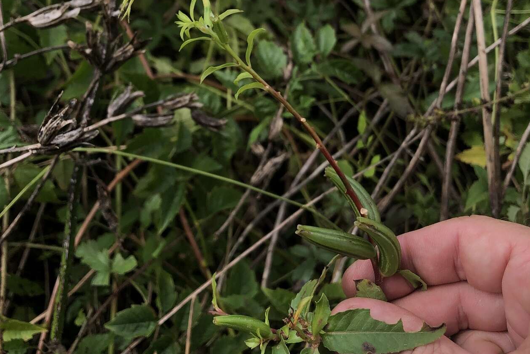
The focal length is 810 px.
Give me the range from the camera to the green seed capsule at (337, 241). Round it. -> about 26 cm
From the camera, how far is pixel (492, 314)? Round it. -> about 29 cm
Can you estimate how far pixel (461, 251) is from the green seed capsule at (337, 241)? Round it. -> about 6 cm
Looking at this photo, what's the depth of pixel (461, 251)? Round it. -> about 29 cm
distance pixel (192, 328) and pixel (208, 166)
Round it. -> about 7 cm
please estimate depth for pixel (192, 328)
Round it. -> about 33 cm
